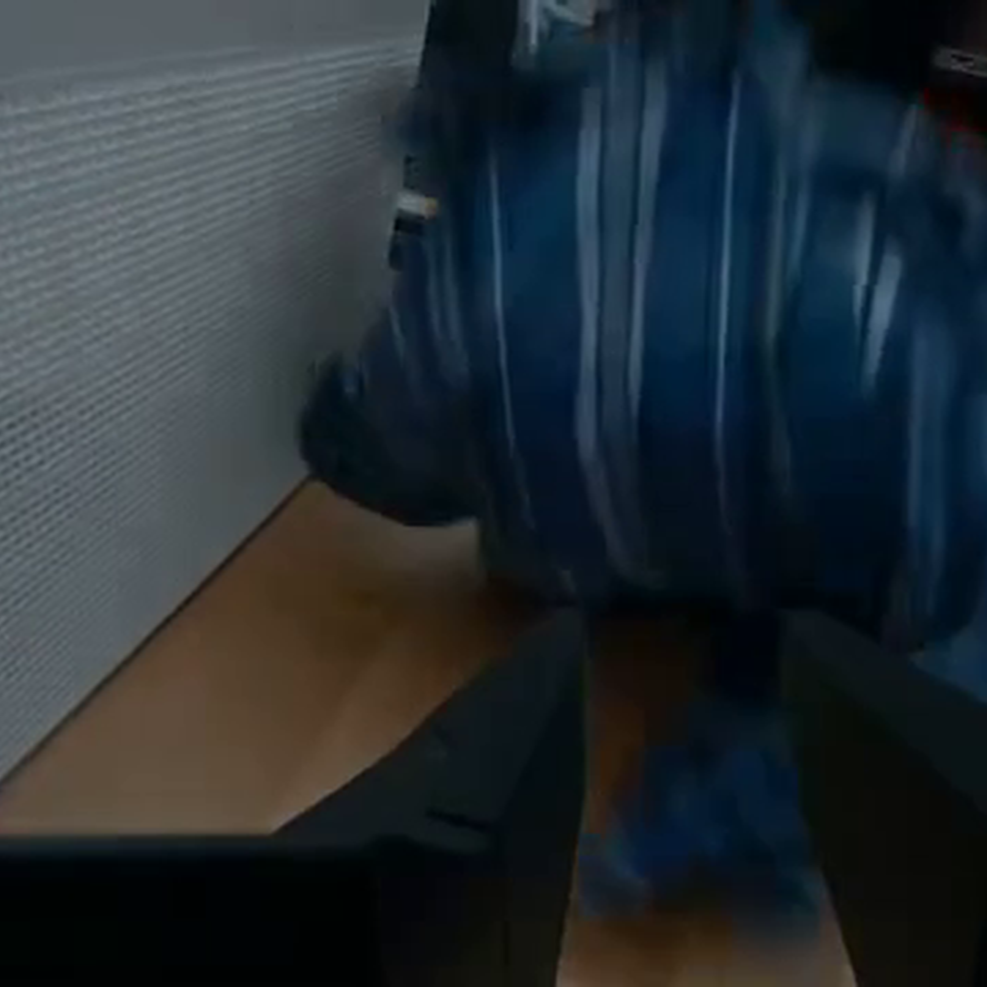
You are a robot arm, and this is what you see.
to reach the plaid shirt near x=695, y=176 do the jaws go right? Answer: yes
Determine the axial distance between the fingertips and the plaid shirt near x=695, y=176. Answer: 13.7 centimeters
